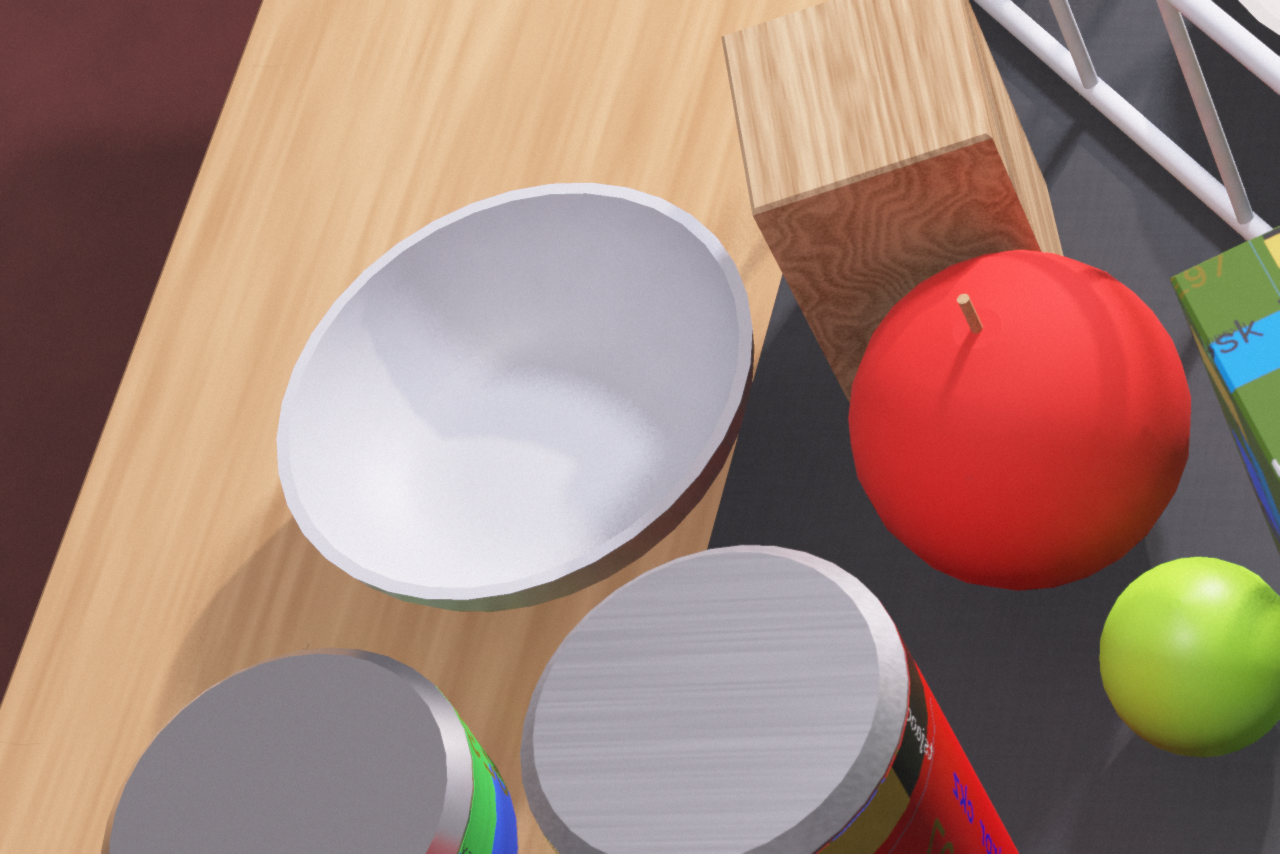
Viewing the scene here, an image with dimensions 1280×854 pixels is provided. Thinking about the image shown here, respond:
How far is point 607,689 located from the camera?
73.6 cm

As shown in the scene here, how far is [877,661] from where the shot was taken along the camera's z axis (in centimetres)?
71.9

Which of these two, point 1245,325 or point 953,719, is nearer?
point 1245,325

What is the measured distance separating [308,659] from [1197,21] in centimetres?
23.2

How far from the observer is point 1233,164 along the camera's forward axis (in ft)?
2.846

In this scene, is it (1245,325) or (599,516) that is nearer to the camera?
(1245,325)

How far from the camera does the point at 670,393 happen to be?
91.3 cm

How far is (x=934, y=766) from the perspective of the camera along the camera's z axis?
28.71 inches

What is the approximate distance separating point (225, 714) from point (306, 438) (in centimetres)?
7.8

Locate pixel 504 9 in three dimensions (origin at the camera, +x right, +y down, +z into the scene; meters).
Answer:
(-0.034, -0.105, 1.011)

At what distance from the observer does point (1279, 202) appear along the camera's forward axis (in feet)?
2.921

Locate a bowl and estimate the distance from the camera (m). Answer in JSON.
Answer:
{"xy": [518, 398], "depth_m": 0.928}

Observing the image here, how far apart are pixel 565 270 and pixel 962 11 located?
130 mm

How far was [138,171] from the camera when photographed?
2.231 meters

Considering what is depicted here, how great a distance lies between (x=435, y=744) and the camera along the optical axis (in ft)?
2.755

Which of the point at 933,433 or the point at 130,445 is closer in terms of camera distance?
the point at 933,433

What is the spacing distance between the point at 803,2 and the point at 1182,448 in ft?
0.654

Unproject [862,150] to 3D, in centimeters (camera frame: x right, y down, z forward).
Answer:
(4.6, -5.7, 83.2)
